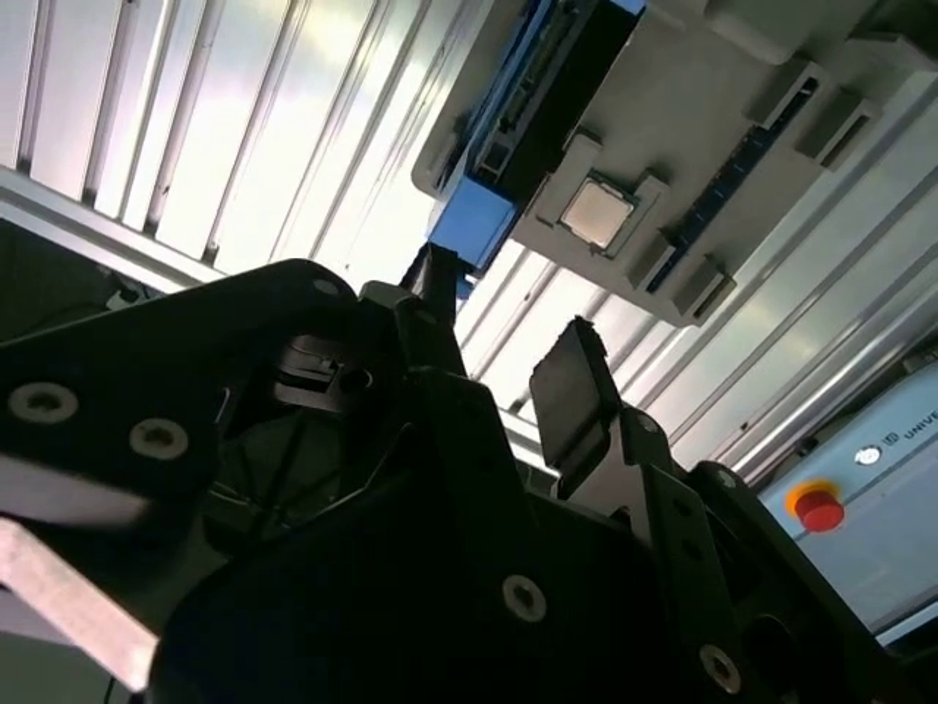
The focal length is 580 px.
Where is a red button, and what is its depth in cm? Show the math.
Pixel: (818, 509)
Edges: (808, 491), (831, 530)
Apparent size = sqrt((831 - 808)**2 + (530 - 491)**2) = 45 px
True size ~ 3.1 cm
Depth = focal length * true size / apparent size = 580 * 3.1 / 45 = 40.0 cm
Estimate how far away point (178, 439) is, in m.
0.07
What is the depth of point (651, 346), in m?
0.41
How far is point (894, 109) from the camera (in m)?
0.32
